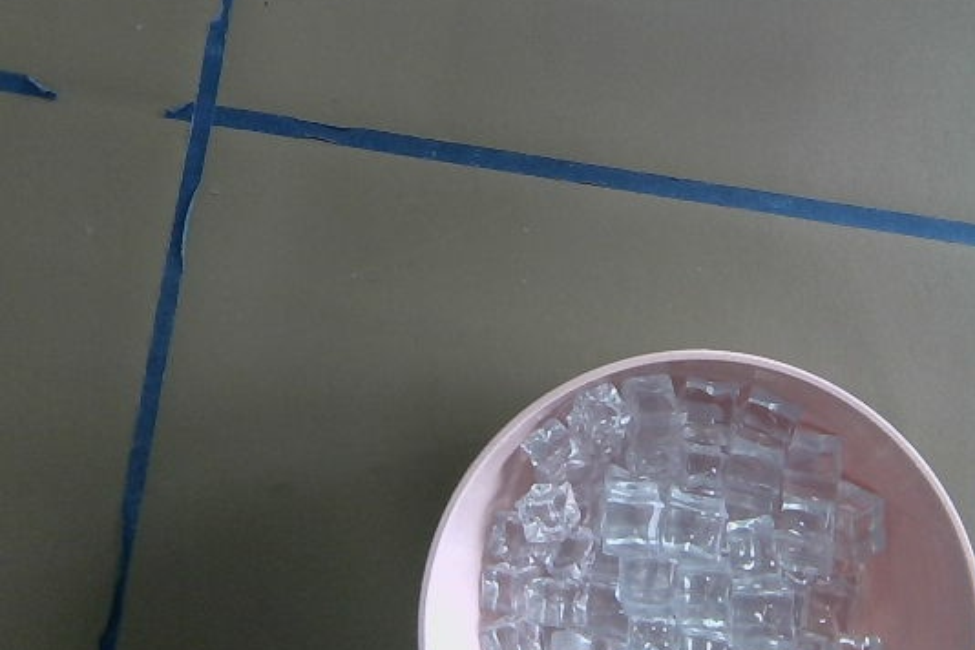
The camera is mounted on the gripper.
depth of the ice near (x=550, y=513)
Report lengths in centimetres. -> Approximately 34.6 cm
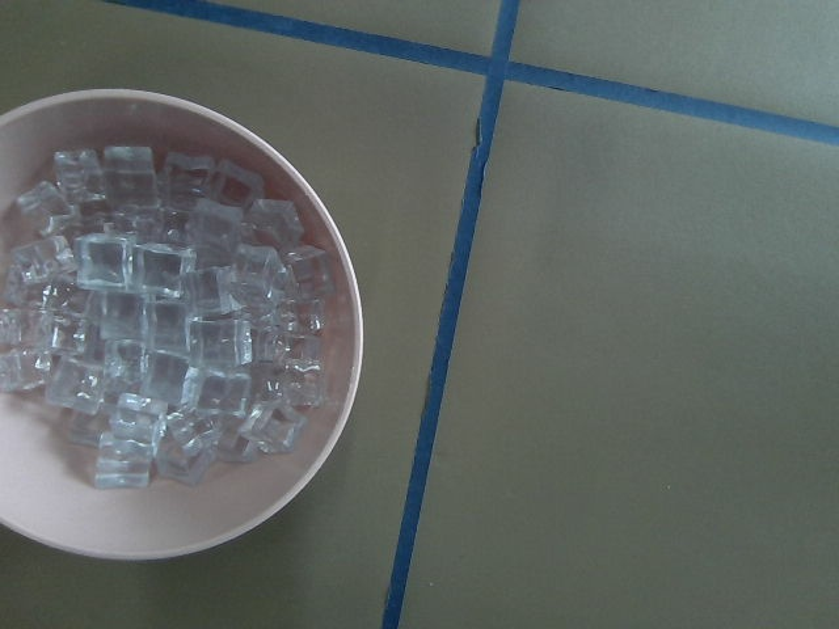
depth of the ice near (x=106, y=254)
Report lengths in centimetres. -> Approximately 29.4 cm
